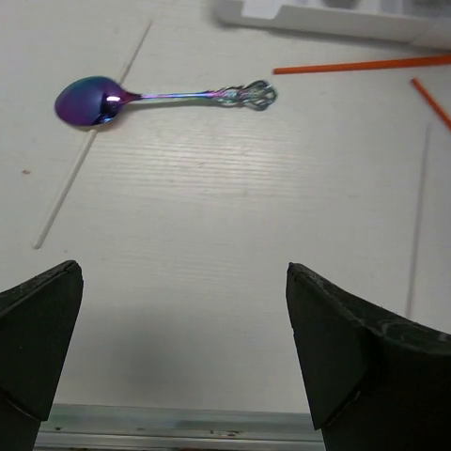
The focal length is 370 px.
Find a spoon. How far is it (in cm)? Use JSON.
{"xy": [91, 101], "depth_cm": 31.9}
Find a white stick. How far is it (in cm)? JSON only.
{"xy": [91, 135], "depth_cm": 33.2}
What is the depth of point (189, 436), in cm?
34.1
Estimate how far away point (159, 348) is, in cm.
33.8
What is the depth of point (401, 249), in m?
0.353
